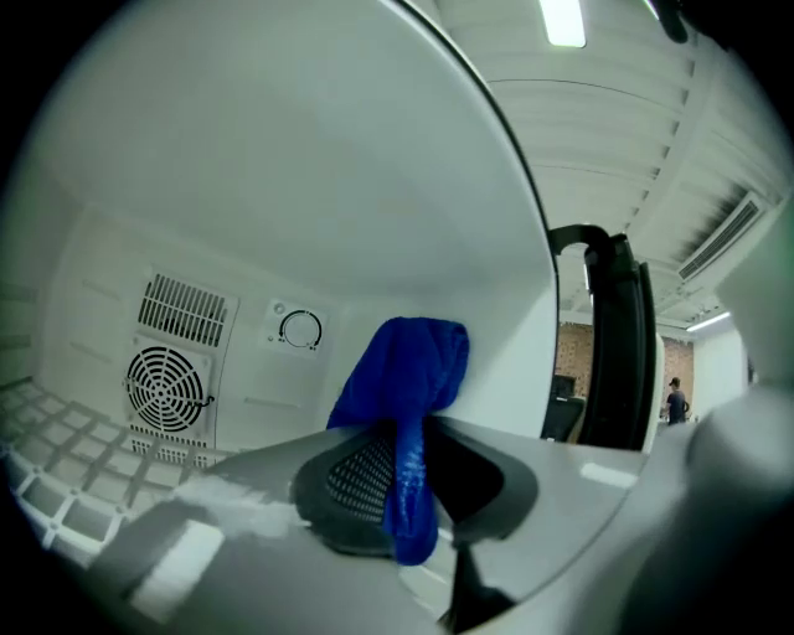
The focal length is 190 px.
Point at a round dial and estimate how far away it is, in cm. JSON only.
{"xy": [299, 328], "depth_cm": 18.8}
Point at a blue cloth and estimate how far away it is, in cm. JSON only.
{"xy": [410, 367], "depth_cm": 10.7}
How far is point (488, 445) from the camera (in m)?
0.063
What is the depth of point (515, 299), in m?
0.092
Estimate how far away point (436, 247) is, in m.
0.081
